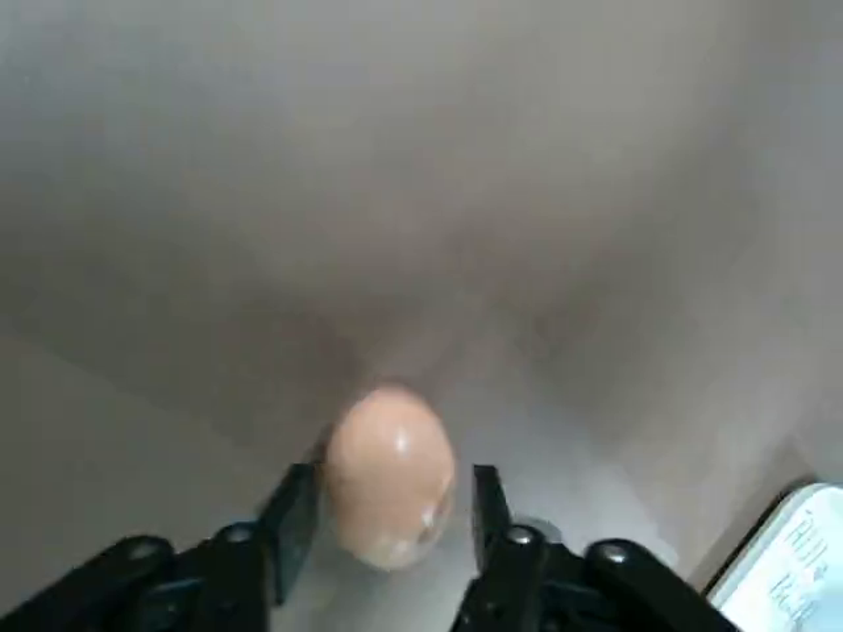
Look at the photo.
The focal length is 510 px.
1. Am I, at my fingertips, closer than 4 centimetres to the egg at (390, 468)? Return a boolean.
True
